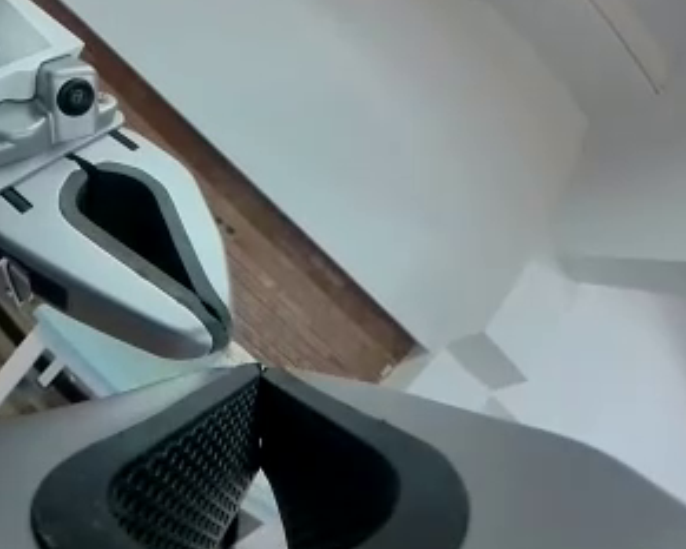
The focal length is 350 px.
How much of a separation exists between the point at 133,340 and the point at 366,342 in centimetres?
173.8

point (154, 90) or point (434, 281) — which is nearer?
point (154, 90)

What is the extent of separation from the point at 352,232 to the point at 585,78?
162.6 centimetres

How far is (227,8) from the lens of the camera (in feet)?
4.112

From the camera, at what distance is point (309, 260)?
5.488ft

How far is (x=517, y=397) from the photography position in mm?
1915

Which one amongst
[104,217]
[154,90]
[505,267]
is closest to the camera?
[104,217]

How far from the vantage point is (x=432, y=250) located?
168.4cm

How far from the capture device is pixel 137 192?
0.140 metres

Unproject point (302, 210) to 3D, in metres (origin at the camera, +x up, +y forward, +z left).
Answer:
(0.265, 1.490, 0.165)

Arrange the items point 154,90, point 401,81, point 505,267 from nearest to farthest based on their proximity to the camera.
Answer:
point 154,90, point 401,81, point 505,267

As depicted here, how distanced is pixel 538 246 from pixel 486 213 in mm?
289

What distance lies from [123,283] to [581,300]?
2294 mm

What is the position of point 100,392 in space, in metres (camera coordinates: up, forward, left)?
(-0.321, 0.759, 0.575)

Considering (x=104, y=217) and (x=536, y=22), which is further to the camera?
(x=536, y=22)

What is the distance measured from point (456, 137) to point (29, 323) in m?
2.240

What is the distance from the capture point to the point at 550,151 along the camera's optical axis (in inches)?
71.87

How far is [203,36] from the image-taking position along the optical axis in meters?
1.247

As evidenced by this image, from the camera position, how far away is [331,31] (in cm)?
140.4

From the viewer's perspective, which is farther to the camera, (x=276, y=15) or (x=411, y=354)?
(x=411, y=354)

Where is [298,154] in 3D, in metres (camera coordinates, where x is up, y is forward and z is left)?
(0.505, 1.446, 0.180)

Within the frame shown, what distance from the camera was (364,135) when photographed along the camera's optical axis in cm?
151.4

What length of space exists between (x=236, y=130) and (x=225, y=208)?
0.363 metres
